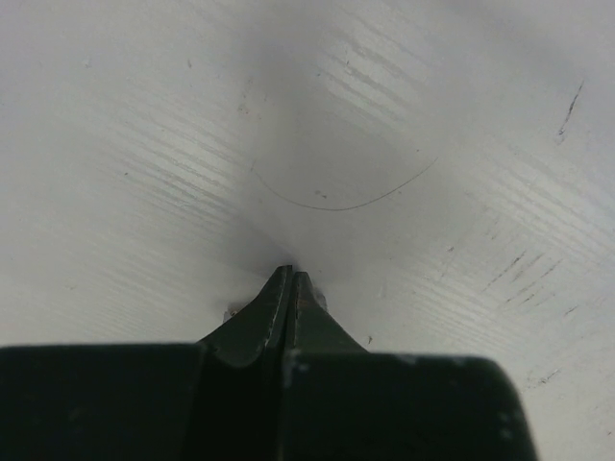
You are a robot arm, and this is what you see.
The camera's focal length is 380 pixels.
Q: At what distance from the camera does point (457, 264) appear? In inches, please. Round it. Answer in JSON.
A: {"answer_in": 6}
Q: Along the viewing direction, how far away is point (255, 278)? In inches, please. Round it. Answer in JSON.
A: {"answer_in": 6}
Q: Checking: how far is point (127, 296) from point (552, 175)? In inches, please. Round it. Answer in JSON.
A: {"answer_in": 7}
